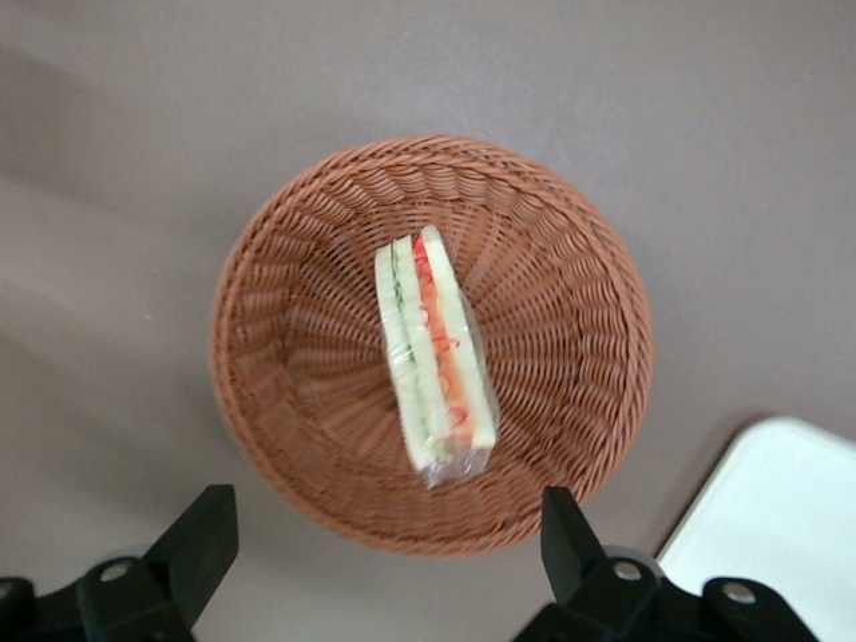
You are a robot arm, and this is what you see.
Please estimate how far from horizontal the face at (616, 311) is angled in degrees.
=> 67
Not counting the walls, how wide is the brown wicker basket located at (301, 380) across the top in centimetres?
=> 27.5
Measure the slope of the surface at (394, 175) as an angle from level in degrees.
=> 64
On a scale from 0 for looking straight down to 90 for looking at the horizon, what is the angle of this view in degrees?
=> 14
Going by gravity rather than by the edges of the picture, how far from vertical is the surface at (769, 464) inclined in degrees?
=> 90
